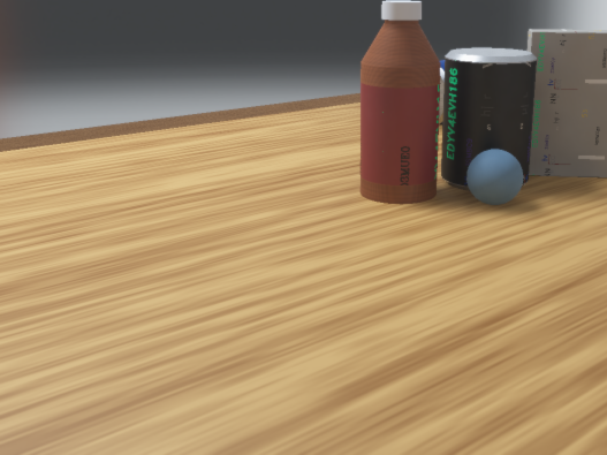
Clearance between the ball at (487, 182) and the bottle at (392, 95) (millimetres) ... 26
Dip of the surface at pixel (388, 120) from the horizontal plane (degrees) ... 90
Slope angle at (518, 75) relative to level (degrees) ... 90
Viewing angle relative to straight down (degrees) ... 70
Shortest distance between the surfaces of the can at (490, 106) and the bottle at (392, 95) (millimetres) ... 15
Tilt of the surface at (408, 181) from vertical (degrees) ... 1
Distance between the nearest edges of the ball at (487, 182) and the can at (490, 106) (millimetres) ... 5
